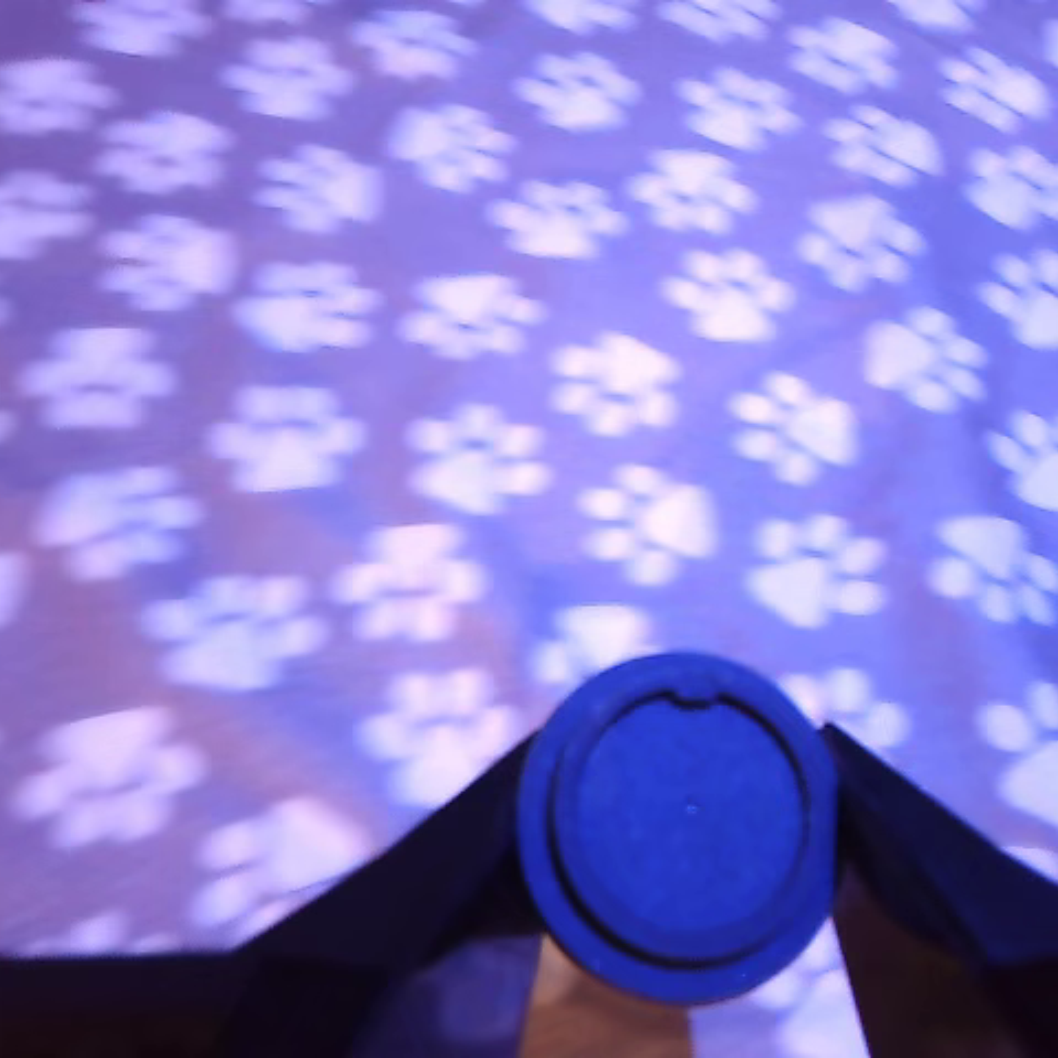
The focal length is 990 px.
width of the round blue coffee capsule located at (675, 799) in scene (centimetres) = 3.3
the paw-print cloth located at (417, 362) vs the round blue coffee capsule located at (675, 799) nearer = round blue coffee capsule
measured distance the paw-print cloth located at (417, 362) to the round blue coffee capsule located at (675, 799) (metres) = 0.191
